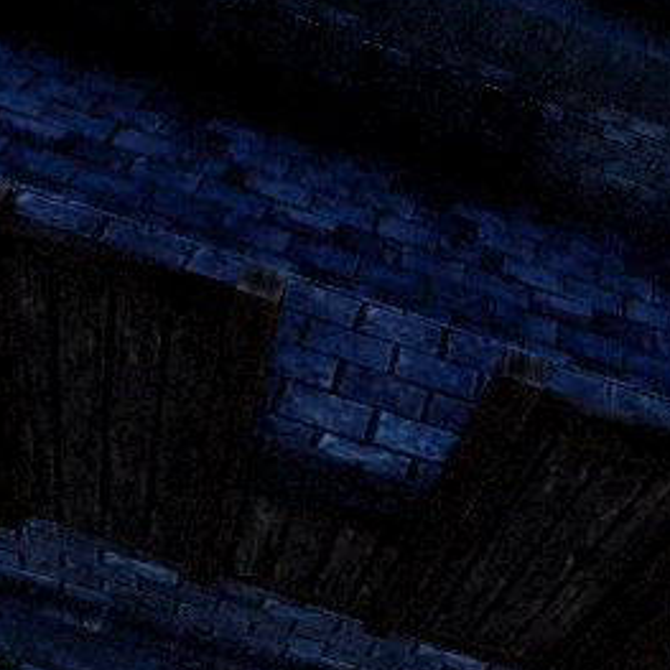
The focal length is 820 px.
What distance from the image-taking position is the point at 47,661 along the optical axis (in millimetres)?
7535

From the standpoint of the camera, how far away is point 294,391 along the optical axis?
4.06 m

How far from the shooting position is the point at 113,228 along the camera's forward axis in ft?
14.7

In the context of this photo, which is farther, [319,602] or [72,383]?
[319,602]

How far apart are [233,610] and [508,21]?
4.38m

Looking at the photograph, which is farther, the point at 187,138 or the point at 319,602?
the point at 187,138

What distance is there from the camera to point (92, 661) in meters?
7.55

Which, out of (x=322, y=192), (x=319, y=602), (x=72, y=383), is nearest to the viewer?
(x=72, y=383)

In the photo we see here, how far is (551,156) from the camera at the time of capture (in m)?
6.57

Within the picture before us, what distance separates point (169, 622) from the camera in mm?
5732

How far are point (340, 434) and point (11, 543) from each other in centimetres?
244

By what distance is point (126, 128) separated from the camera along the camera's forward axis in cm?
652

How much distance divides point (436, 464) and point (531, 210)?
3.57 meters

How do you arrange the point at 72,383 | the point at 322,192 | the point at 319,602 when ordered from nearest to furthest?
the point at 72,383, the point at 319,602, the point at 322,192

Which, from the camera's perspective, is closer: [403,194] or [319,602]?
[319,602]

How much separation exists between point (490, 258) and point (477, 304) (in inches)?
21.7

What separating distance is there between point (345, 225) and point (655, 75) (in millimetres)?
2680

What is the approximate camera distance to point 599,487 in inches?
125

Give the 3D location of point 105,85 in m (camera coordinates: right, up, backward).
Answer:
(-1.81, 2.06, -6.77)

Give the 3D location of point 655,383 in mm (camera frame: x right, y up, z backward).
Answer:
(2408, -358, -5914)

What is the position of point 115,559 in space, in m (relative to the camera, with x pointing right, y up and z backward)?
(-1.18, -1.21, -5.23)

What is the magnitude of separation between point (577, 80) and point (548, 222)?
133 centimetres

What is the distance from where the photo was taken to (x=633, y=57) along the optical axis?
18.6 feet
